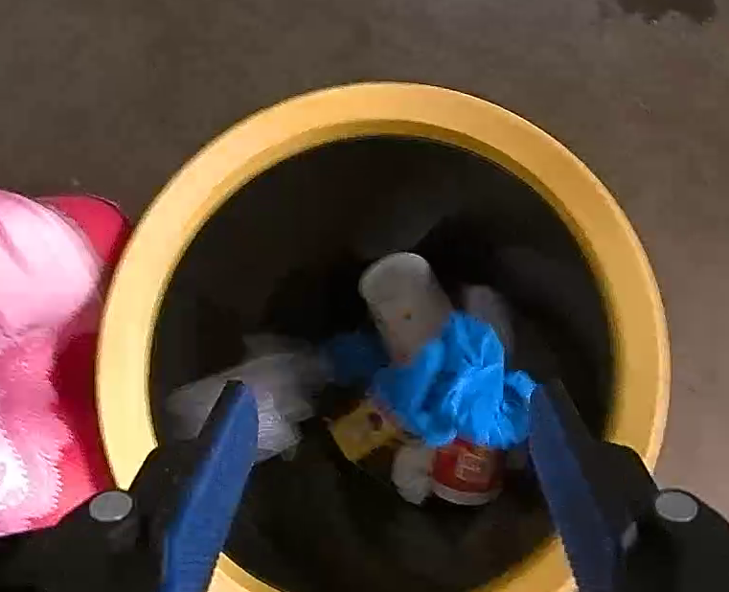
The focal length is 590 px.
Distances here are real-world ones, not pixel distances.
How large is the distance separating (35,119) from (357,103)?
27.21 inches

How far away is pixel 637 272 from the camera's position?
230 mm

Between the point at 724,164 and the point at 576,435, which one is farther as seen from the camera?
the point at 724,164

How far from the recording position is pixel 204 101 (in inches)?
25.73

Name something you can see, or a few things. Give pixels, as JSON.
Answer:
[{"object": "red paper cup", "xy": [468, 470]}, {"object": "pale plastic cup", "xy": [399, 302]}, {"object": "blue crumpled bag", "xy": [454, 379]}]

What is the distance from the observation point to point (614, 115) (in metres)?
0.512

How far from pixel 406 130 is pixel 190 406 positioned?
195mm

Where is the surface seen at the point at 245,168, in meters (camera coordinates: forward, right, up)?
(0.296, -0.062, 0.065)

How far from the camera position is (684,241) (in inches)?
18.67

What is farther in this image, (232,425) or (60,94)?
(60,94)

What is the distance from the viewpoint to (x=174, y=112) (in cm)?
66.5

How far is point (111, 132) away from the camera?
0.690 metres

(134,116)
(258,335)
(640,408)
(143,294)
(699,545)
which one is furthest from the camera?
(134,116)

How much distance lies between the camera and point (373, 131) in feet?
0.947

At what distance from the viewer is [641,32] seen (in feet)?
1.691

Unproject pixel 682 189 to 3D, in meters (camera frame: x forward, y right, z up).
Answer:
(0.482, 0.293, 0.094)

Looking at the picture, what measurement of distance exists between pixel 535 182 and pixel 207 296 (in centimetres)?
20.0

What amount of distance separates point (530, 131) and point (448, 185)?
0.072m
